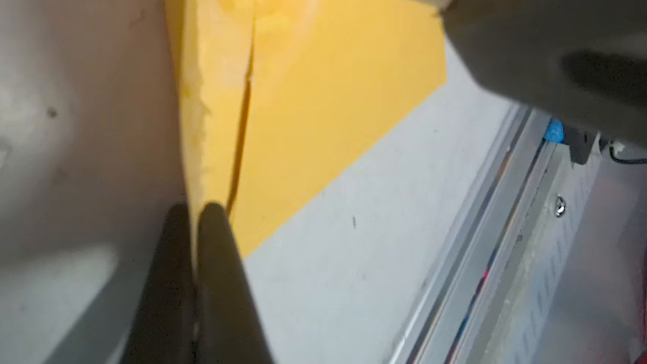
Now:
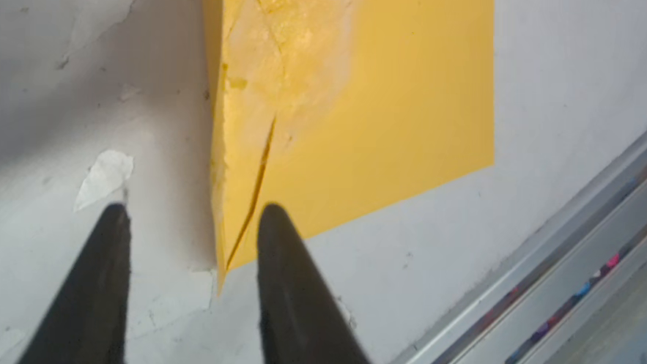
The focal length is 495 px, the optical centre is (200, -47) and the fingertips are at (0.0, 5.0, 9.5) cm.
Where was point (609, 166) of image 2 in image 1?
[481, 167]
